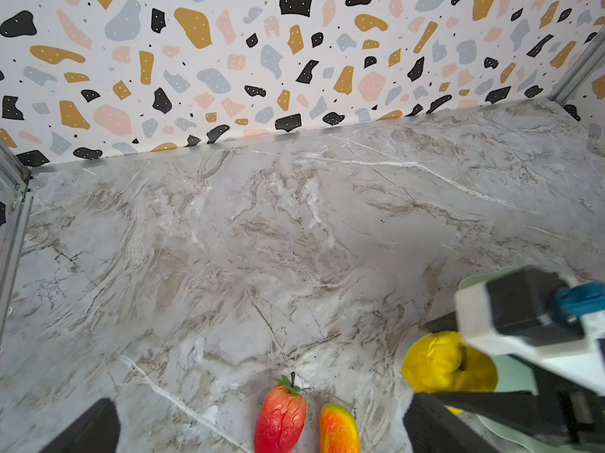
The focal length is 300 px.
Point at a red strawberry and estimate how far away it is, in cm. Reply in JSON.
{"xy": [280, 422], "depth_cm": 30.5}
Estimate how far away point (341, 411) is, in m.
0.318
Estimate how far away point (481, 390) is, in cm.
23.9
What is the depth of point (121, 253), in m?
0.454
